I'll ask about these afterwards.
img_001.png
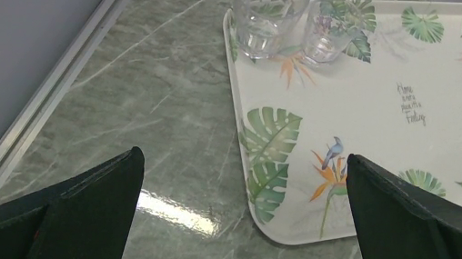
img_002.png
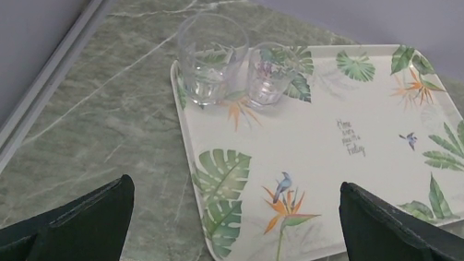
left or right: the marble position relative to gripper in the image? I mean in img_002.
left
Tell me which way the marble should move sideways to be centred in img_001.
right
